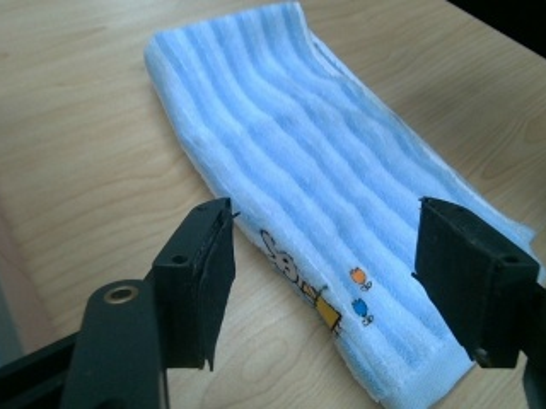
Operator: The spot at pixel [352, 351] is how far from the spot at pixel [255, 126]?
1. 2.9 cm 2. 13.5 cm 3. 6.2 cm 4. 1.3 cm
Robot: 2.
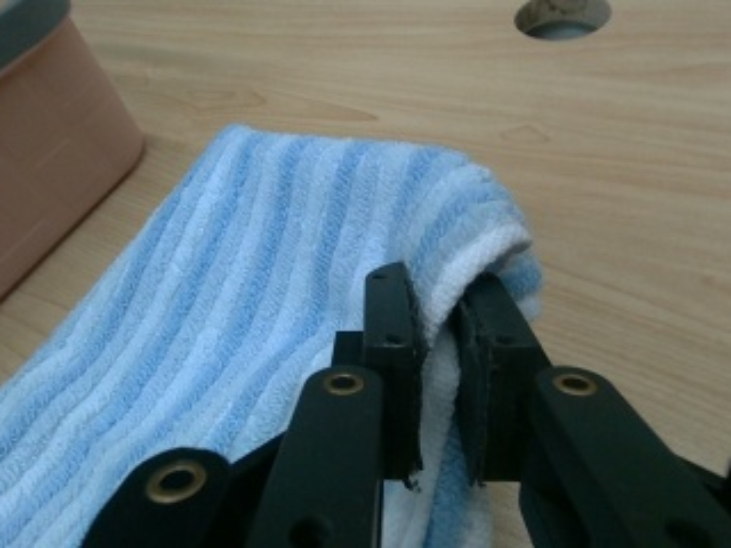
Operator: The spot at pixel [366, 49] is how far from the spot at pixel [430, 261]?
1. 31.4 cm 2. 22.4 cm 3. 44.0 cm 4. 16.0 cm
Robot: 2.
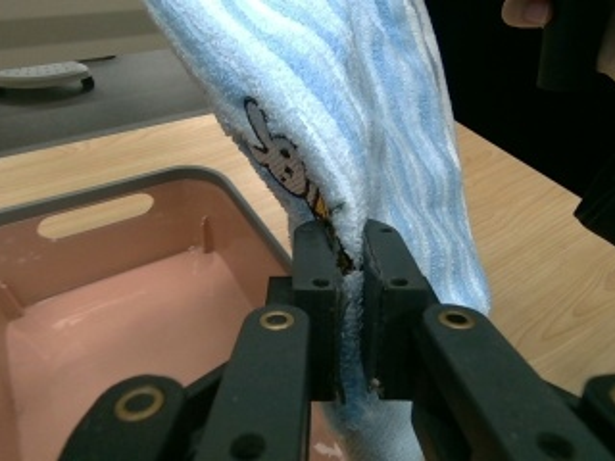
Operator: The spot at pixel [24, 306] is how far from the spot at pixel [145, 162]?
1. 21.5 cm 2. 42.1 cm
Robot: 1.
